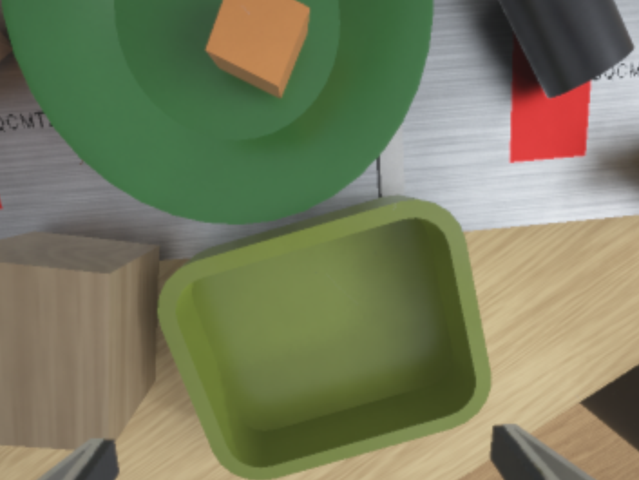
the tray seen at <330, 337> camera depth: 21.1 cm
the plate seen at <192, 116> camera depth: 19.0 cm
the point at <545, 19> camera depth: 17.0 cm
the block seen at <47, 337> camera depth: 14.8 cm
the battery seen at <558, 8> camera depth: 16.7 cm
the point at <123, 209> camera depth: 19.8 cm
